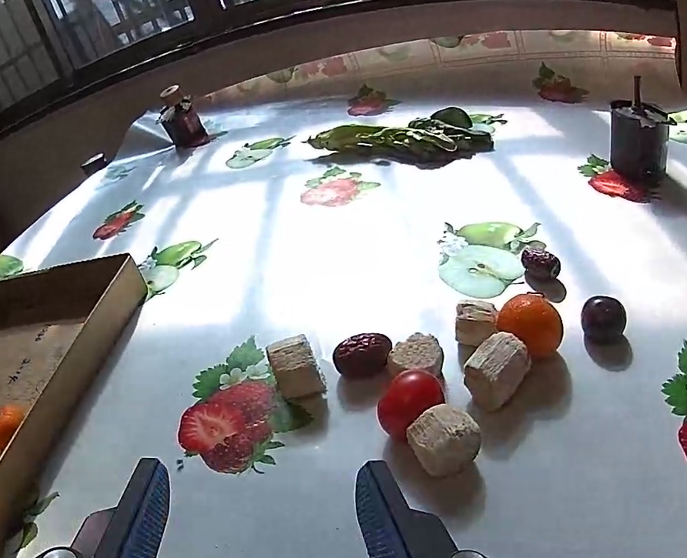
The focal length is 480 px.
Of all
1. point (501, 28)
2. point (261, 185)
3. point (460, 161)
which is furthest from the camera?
point (501, 28)

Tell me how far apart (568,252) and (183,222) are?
0.354 meters

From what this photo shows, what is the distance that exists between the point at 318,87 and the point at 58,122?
1283mm

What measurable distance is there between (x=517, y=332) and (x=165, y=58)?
1424mm

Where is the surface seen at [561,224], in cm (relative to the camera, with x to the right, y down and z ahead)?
(16.3, -4.5, 32.6)

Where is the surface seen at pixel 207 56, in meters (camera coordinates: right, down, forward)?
(-0.373, -0.680, 1.267)

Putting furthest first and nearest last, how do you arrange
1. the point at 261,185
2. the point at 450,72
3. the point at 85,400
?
the point at 450,72, the point at 261,185, the point at 85,400

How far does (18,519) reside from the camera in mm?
198

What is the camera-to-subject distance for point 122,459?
0.745ft

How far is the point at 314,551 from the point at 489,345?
4.78 inches

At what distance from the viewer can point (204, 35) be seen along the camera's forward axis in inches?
52.28

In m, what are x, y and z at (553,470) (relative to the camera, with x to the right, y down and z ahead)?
(0.095, 0.079, 0.181)

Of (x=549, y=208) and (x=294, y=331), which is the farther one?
(x=549, y=208)

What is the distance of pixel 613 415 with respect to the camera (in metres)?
0.195

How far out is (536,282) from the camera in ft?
0.920

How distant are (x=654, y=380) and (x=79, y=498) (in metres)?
0.315

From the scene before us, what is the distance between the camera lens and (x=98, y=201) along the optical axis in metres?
0.602

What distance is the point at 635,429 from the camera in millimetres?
186

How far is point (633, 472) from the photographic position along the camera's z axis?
16.9 cm

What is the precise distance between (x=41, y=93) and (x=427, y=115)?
169.7 centimetres

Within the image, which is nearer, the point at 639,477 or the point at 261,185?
the point at 639,477

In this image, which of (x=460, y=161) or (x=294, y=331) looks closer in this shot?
(x=294, y=331)

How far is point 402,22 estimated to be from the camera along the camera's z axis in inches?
44.63
